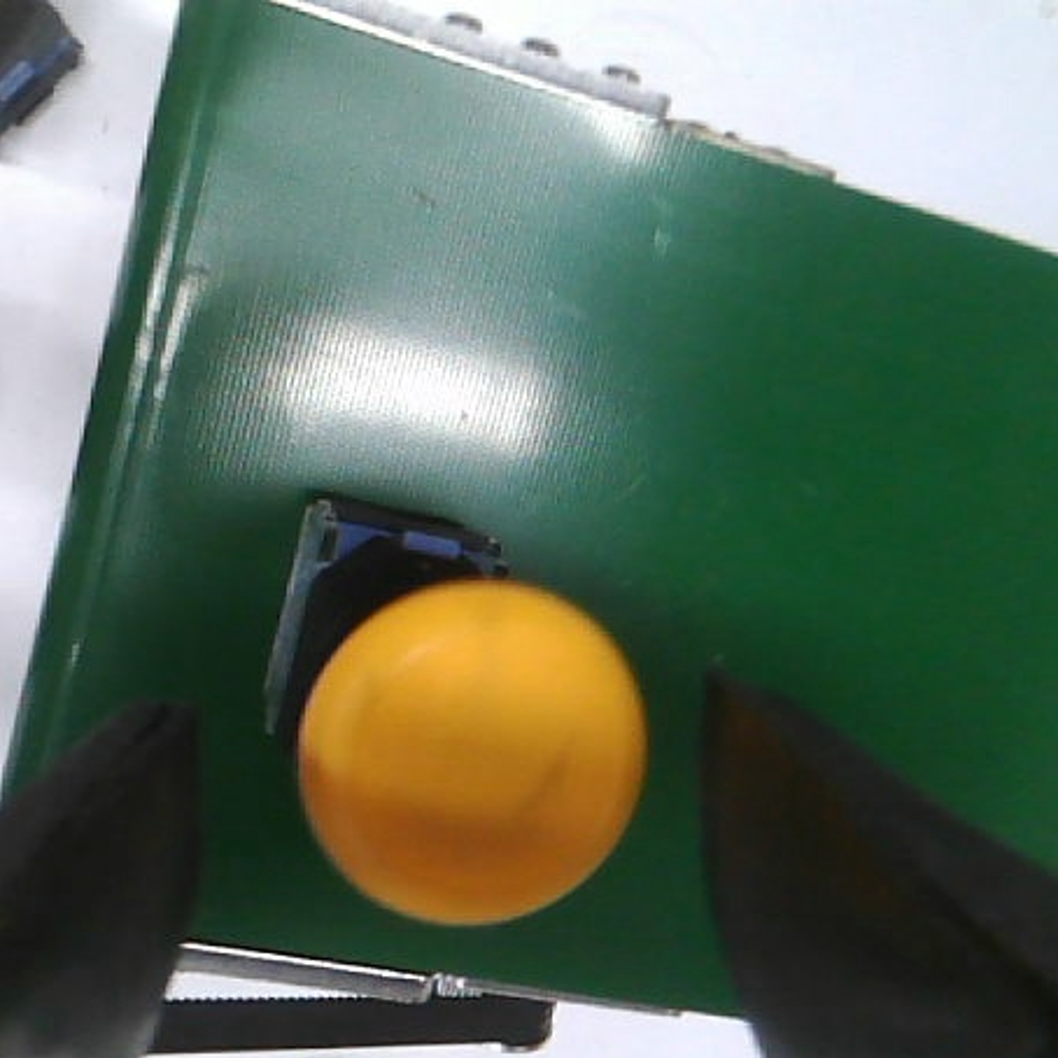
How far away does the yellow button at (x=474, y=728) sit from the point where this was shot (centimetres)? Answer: 13.7 centimetres
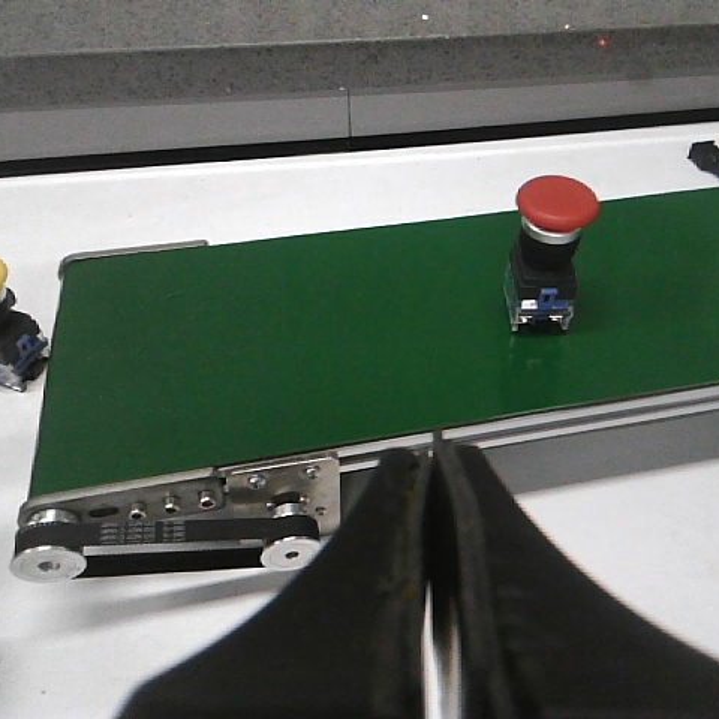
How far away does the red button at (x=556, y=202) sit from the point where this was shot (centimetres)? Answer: 32.6 centimetres
